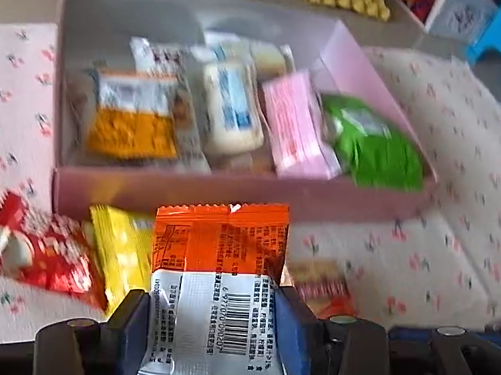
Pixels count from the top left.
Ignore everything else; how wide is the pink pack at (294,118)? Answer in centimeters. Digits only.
3.5

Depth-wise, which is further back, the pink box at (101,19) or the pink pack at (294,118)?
pink box

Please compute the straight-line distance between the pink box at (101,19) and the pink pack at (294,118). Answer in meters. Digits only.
0.180

